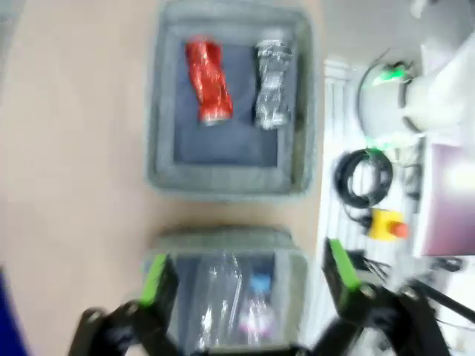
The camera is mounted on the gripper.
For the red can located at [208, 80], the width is 4.8 cm.
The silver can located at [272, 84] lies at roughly 36.5 cm from the camera.
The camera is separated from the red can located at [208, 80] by 34.9 cm.
